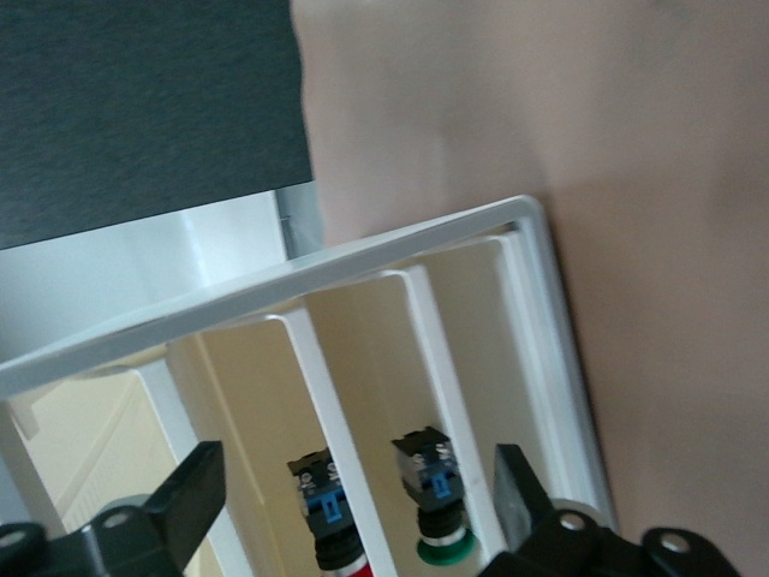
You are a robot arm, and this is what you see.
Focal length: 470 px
Operator: Compute the displacement from the fingertips to the green cap seen at (440, 552) in the end-effector frame. (Use "N/A" if it's out of view.)
Robot: 43 millimeters right / 112 millimeters down / 118 millimeters forward
